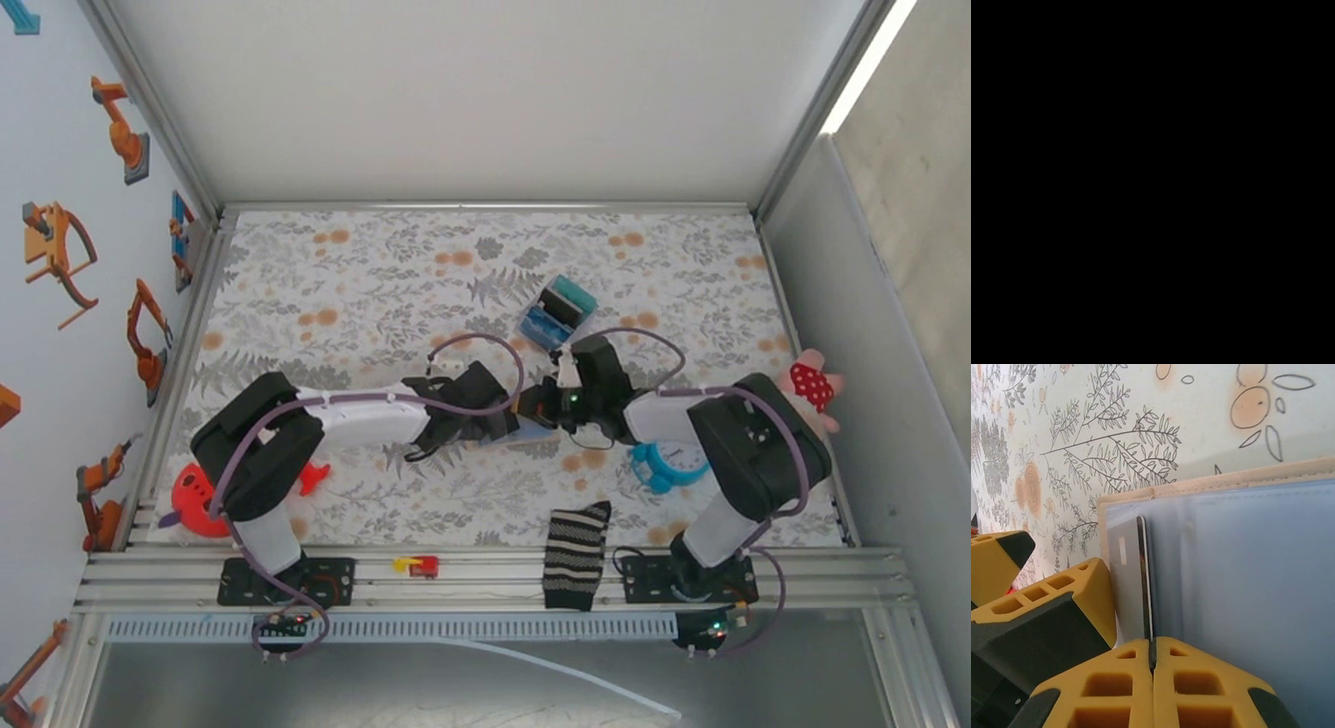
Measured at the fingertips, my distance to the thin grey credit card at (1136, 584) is 4.0 centimeters.
